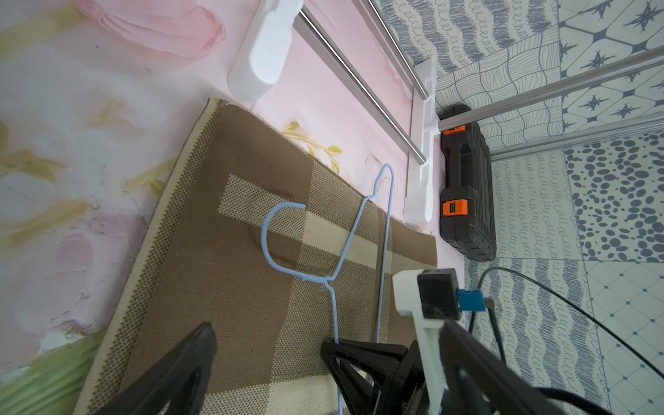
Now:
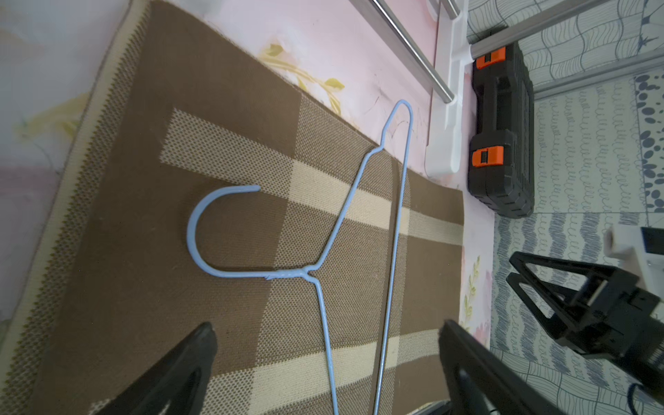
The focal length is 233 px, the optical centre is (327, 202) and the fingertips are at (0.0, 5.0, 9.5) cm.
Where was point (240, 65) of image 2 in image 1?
[274, 143]
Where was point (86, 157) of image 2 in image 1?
[168, 208]
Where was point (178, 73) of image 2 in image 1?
[234, 149]
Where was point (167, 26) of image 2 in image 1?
[231, 118]
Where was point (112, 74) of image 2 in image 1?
[190, 150]
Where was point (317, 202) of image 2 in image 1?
[323, 244]
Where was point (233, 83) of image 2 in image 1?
[269, 155]
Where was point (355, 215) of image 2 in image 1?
[351, 256]
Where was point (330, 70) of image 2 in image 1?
[332, 139]
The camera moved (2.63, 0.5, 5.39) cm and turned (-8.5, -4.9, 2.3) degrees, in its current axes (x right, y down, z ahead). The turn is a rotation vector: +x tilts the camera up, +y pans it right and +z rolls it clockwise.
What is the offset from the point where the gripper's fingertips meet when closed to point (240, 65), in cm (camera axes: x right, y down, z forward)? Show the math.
Same point in image 1: (274, 143)
Lens distortion: small
With the camera's turn undone = (274, 143) rotated by (8.5, 4.9, -2.3) degrees = (289, 108)
Shift in x = 289 - 240 = 49 px
Pixels from centre = 289 - 327 = -38 px
Depth = (focal length * move right - pixels from centre * move ahead) / shift = (233 * 2.63 - (-38) * 5.39) / 49 = (612.79 - (-204.82)) / 49 = 817.61 / 49 = 16.7 cm
Right of the camera ≈ -6.3 cm
Down from the camera ≈ -9.2 cm
Offset = (right, down, depth) - fingertips = (-6.3, -9.2, 16.7) - (0.0, 5.0, 9.5) = (-6.3, -14.2, 7.2) cm
Between the fingers? no
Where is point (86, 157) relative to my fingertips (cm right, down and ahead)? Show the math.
Same point in image 1: (168, 208)
Lens distortion: small
With the camera's turn undone = (168, 208) rotated by (8.5, 4.9, -2.3) degrees = (195, 180)
Shift in x = 195 - 86 = 109 px
Pixels from centre = 195 - 327 = -132 px
Depth = (focal length * move right - pixels from centre * move ahead) / shift = (233 * 2.63 - (-132) * 5.39) / 109 = (612.79 - (-711.48)) / 109 = 1324.27 / 109 = 12.1 cm
Right of the camera ≈ -12.6 cm
Down from the camera ≈ -2.2 cm
Offset = (right, down, depth) - fingertips = (-12.6, -2.2, 12.1) - (0.0, 5.0, 9.5) = (-12.6, -7.2, 2.6) cm
Between the fingers? no
